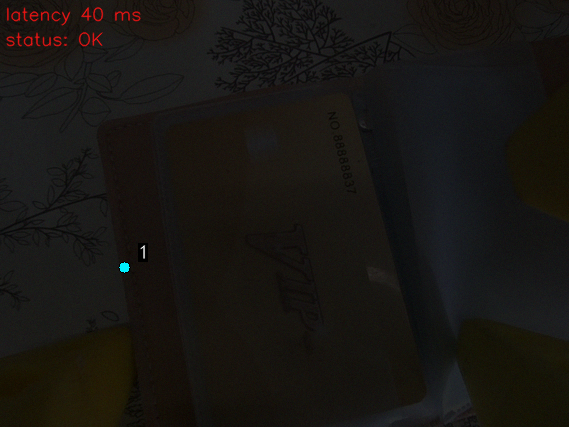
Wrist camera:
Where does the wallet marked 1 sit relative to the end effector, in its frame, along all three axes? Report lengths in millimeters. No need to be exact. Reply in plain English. The move is 47mm left, 16mm up and 11mm forward.
